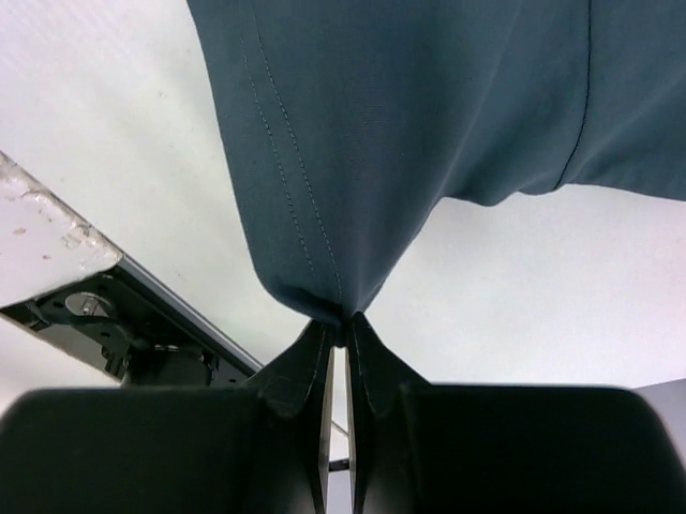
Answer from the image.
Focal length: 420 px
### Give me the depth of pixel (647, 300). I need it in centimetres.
That's 29.7 cm.

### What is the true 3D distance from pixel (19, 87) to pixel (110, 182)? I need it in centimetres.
Best guess: 5.3 cm.

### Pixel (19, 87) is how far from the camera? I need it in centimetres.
Approximately 17.5 cm.

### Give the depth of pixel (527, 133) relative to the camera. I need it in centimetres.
Approximately 19.5 cm.

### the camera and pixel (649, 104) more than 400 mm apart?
no

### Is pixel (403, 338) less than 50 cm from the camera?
yes

